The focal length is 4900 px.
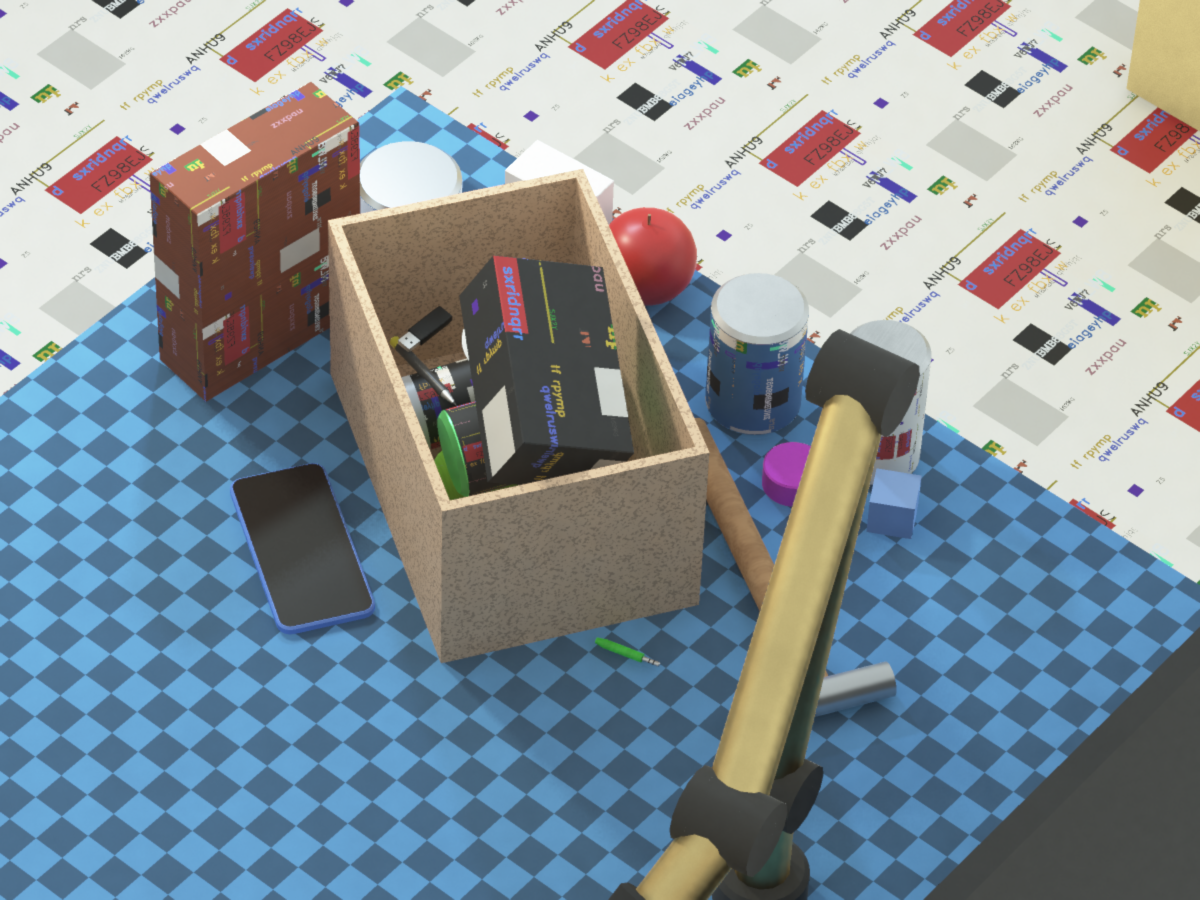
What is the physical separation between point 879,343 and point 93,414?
0.606 m

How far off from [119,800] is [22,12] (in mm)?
1952

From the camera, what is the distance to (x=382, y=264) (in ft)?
12.144

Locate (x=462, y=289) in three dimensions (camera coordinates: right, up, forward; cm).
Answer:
(-10.5, 12.3, 375.0)

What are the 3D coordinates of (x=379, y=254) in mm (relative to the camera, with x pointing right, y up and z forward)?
(-166, 147, 3693)

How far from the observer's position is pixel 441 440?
3606 mm

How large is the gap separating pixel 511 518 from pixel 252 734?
250 millimetres

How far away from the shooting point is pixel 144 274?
5.042 meters

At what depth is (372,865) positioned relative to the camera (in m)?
3.473

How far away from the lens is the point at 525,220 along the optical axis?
12.189ft

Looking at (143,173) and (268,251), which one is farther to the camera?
(143,173)

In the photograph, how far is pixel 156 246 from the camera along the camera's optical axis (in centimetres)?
369.3

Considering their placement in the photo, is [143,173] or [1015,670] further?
[143,173]

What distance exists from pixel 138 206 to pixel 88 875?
1.741 m

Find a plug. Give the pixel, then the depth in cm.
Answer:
(625,651), 360.3 cm

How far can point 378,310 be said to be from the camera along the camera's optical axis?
3.738m

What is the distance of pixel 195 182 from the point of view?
3.633 meters

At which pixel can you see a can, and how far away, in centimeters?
(756,353), 368.4 centimeters

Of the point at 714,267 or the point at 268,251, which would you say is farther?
the point at 714,267
